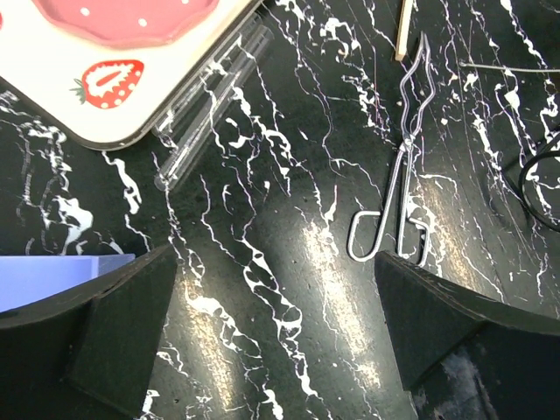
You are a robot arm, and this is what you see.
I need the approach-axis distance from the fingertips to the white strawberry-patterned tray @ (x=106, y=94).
The forward offset of the white strawberry-patterned tray @ (x=106, y=94) from the gripper's fingertips along the approach axis is 7.8 in.
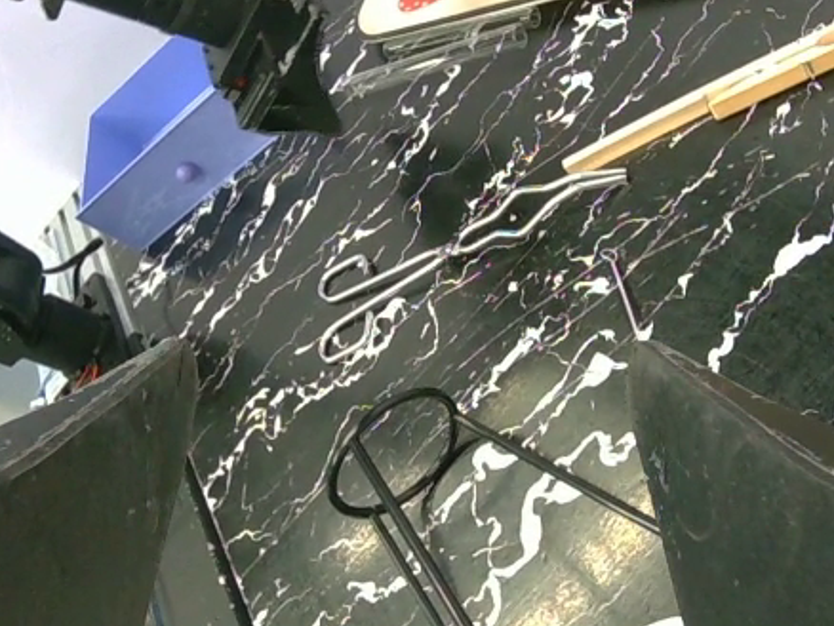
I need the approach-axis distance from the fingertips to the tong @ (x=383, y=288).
The forward offset of the tong @ (x=383, y=288) from the gripper's fingertips along the approach axis is 9.1 in.
